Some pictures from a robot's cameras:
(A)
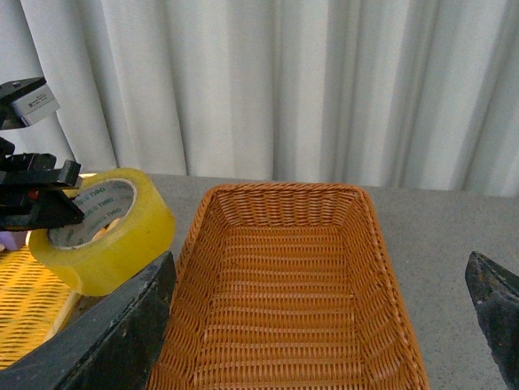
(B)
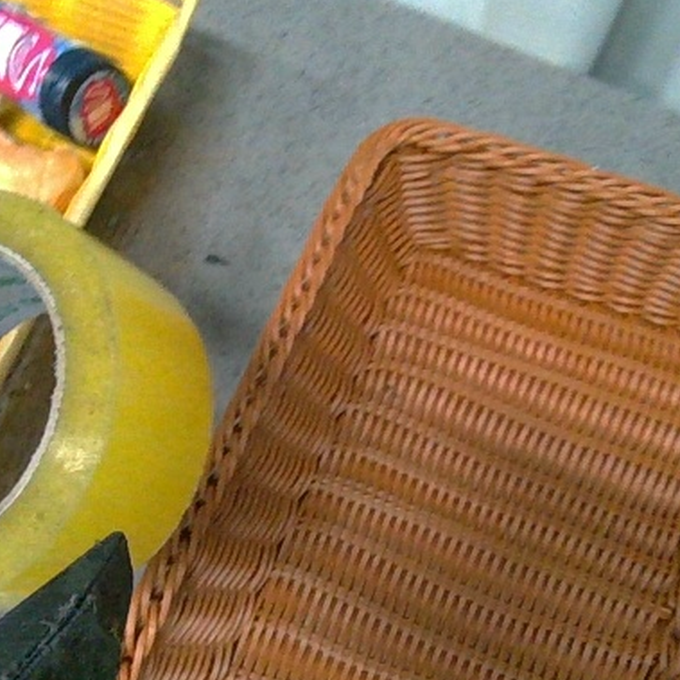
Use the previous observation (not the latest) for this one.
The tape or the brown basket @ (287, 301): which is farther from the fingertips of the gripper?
the brown basket
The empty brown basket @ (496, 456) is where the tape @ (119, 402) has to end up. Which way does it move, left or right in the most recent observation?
right
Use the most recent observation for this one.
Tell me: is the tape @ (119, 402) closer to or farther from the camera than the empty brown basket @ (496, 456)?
closer
